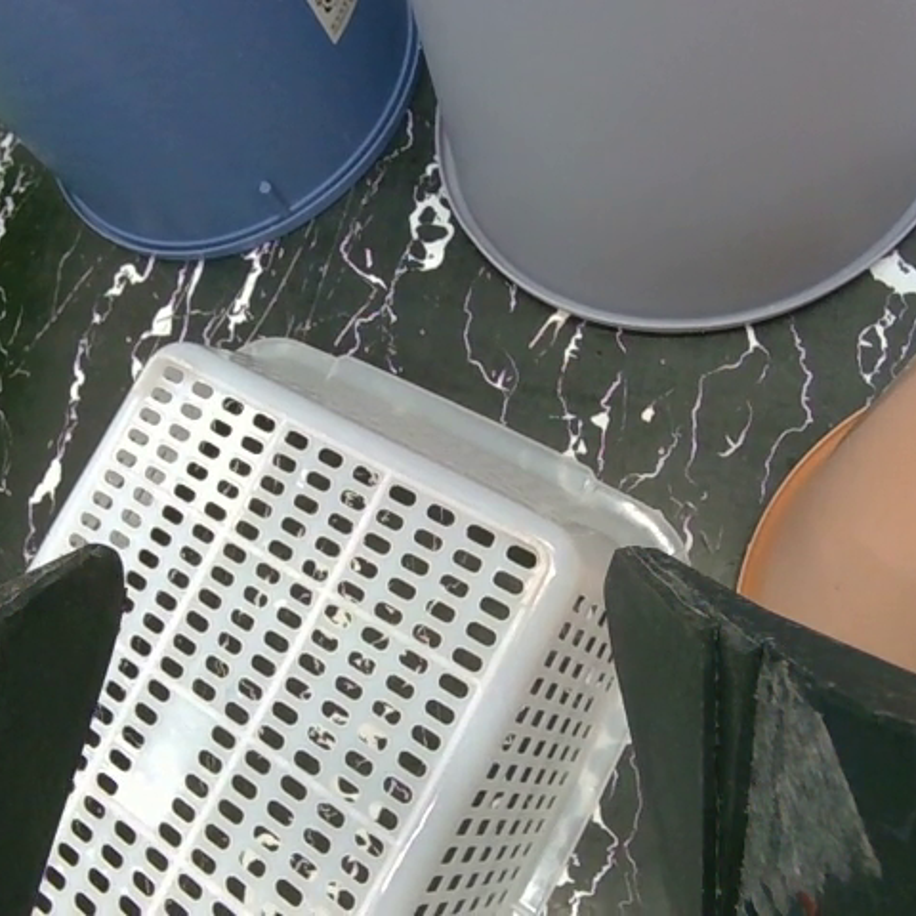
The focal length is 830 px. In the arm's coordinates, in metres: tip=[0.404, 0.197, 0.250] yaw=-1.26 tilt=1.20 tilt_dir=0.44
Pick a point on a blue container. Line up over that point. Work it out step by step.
Blue container: at (201, 109)
Where the gripper would land: (501, 633)
Gap right in the image: about -0.128 m
Gap up in the image: about 0.242 m
Image right, in the arm's axes = (cos(yaw), sin(yaw)) = (cos(-1.26), sin(-1.26)) = (0.306, -0.952)
Image up, in the arm's axes = (-sin(yaw), cos(yaw)) = (0.952, 0.306)
Move = gap right * image right + gap up * image up = -0.128 * (0.306, -0.952) + 0.242 * (0.952, 0.306) = (0.191, 0.196) m
Target = tip + move = (0.404, 0.197) + (0.191, 0.196) = (0.595, 0.393) m
Distance to move = sqrt(0.191^2 + 0.196^2) = 0.274 m
Lined up before the move (within 0.02 m)? 0.274 >= 0.02, so no
